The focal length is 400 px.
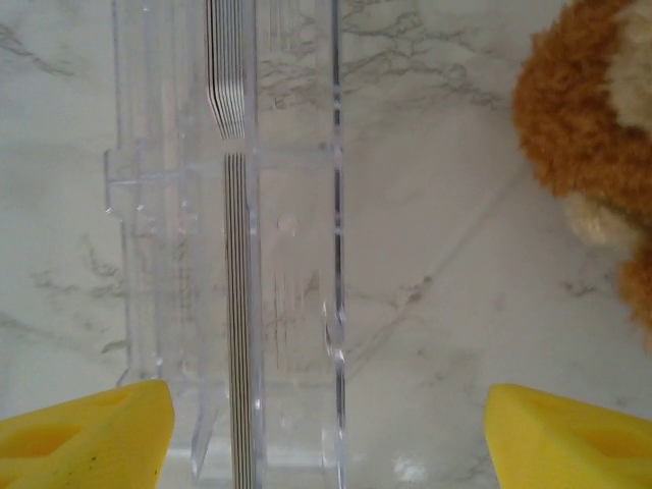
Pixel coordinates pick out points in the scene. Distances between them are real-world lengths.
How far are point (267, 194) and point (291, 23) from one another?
0.261 ft

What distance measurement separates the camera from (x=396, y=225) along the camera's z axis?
0.623 ft

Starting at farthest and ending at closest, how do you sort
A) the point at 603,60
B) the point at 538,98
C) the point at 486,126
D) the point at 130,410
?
1. the point at 486,126
2. the point at 538,98
3. the point at 603,60
4. the point at 130,410

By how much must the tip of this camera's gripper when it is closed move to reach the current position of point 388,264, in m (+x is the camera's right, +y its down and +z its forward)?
(0.029, -0.028, 0.098)

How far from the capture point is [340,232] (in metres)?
0.191

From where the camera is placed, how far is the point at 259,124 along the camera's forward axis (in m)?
0.189

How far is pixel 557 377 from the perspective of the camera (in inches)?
7.55

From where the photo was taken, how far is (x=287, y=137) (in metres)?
0.189

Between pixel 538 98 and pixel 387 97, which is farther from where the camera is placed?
pixel 387 97

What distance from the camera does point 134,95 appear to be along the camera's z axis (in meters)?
0.190

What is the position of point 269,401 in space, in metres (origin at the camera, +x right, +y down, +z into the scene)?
(-0.028, 0.076, 0.198)

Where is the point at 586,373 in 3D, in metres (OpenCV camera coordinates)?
(0.125, 0.060, 0.191)

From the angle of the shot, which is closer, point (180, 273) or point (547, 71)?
point (547, 71)

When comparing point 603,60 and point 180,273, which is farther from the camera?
point 180,273

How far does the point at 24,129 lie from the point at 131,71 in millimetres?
60

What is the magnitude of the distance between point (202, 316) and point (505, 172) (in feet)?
0.526

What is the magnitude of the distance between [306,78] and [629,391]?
0.704 ft

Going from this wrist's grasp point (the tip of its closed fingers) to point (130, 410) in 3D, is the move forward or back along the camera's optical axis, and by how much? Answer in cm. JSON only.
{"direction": "back", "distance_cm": 1.7}

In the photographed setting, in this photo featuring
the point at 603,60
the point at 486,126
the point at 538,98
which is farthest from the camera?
the point at 486,126

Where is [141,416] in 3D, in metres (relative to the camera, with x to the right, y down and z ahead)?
(-0.037, 0.034, 0.080)

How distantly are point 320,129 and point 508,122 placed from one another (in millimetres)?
87

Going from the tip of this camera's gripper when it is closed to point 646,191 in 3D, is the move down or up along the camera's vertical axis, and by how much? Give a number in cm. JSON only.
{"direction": "up", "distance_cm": 5.4}

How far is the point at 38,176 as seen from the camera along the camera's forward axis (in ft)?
0.640

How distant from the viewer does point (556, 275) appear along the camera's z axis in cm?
18.8

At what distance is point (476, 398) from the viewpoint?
19.4 cm

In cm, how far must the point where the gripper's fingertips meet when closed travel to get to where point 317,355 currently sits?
10.4

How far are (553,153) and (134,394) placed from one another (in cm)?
14.9
